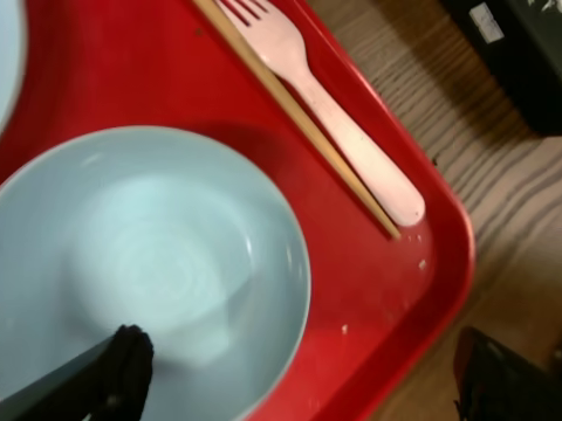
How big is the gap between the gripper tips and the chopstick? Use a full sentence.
The gap between the jaw tips and the chopstick is about 12 cm.
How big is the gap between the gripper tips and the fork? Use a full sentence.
The gap between the jaw tips and the fork is about 16 cm.
